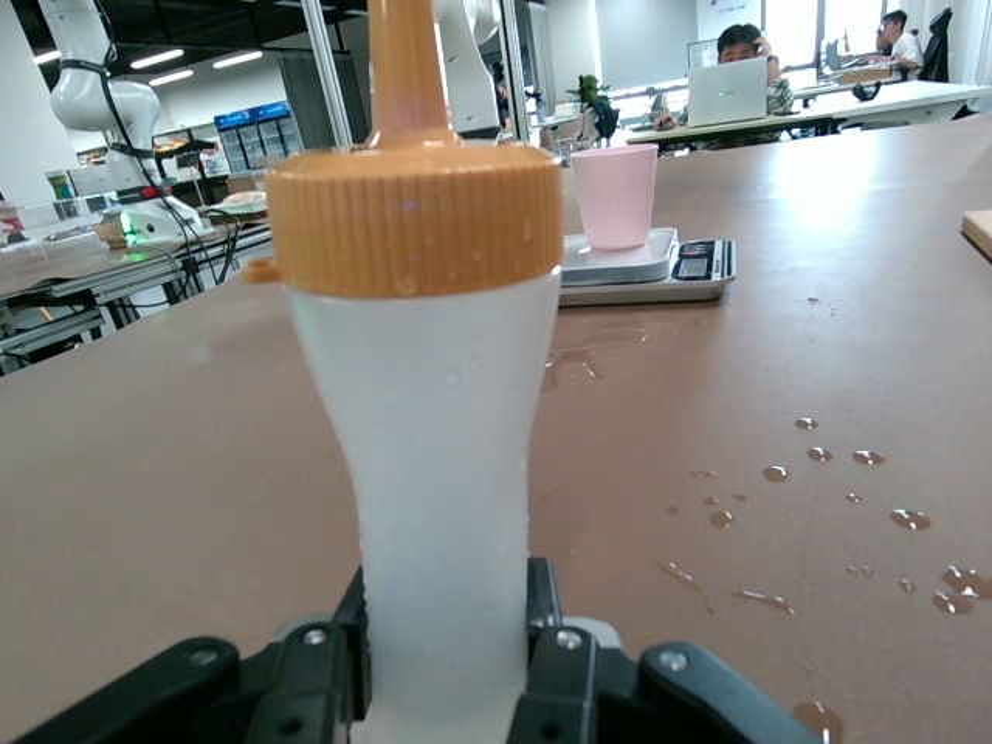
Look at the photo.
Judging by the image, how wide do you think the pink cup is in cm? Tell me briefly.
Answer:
The pink cup is approximately 6.5 centimetres in width.
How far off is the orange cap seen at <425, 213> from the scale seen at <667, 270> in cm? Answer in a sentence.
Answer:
The scale seen at <667, 270> and the orange cap seen at <425, 213> sit about 44.4 centimetres from each other.
